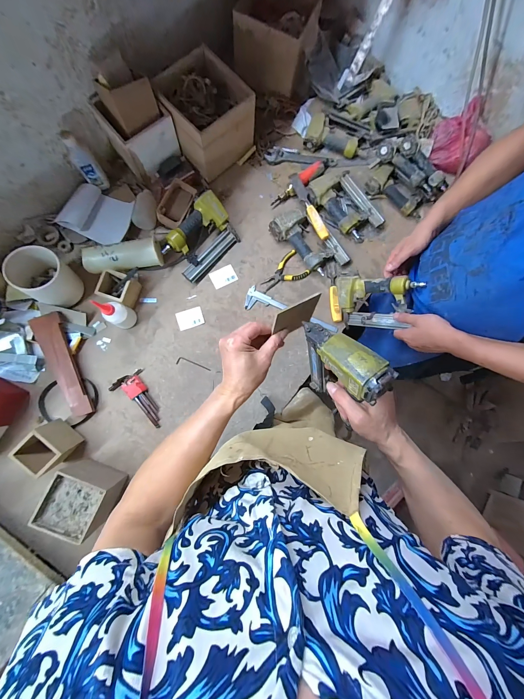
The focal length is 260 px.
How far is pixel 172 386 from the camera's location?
784 mm

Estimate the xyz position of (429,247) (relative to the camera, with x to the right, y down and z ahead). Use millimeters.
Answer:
(379, -229, 583)

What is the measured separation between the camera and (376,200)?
94.2 cm

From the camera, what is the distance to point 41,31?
619 mm

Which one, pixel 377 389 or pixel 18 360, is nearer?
pixel 377 389

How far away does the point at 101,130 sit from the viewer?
2.744 feet

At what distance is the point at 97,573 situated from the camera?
26.7cm

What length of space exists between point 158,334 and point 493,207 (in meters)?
0.841

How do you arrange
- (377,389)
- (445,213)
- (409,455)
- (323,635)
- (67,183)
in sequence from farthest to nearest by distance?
1. (67,183)
2. (445,213)
3. (409,455)
4. (377,389)
5. (323,635)

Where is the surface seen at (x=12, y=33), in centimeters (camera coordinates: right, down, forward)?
(-56.4, -71.4, 58.4)

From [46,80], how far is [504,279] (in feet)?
3.787

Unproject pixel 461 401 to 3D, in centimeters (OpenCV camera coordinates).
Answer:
(127.7, 33.6, 165.7)

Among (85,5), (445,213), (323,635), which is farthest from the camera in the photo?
(85,5)

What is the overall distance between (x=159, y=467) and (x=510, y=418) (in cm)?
220.1

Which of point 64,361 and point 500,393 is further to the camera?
point 500,393

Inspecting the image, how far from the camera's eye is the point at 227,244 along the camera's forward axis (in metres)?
0.831

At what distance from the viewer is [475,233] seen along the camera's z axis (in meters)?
0.486

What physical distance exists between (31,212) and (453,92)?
155.2 centimetres

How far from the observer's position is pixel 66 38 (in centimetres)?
66.0

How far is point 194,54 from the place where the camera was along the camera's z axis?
819 millimetres

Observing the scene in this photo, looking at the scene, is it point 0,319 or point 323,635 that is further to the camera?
point 0,319

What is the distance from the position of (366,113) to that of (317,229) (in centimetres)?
58.4

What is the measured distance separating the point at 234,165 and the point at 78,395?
91.4cm
